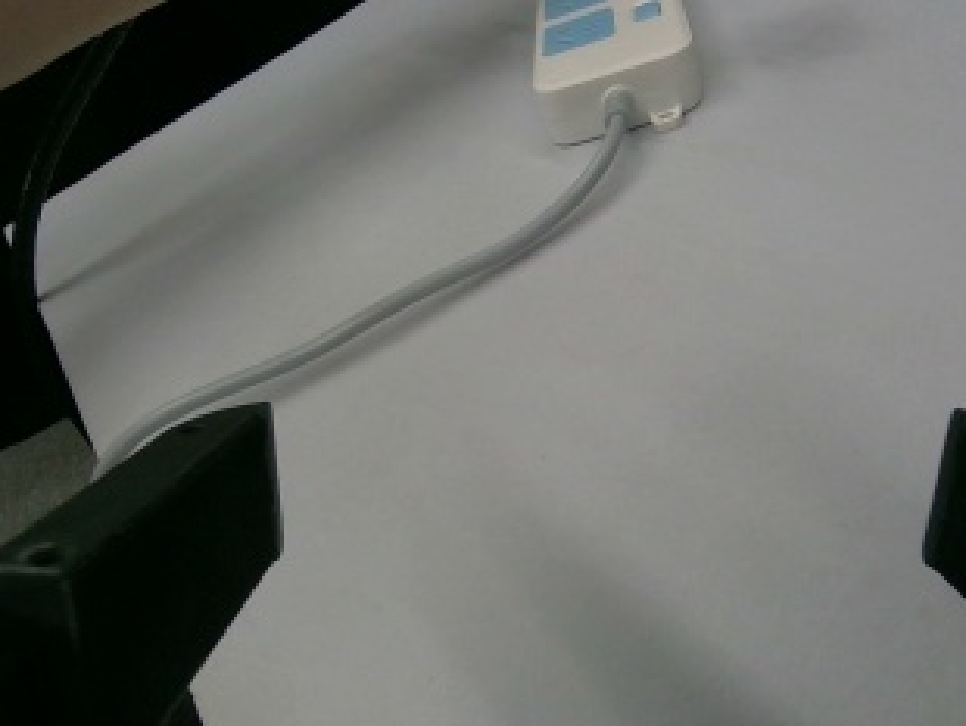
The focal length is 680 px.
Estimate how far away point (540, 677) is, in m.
0.158
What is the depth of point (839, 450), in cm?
16.8
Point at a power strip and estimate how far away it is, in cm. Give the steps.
Pixel: (612, 42)
Edges: (534, 73), (699, 73)
Size in the image = 699 − 534 = 165 px
Real size ≈ 7.1 cm
Depth = focal length × real size / size in the image = 680 × 7.1 / 165 = 29.3 cm
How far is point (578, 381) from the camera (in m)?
0.213
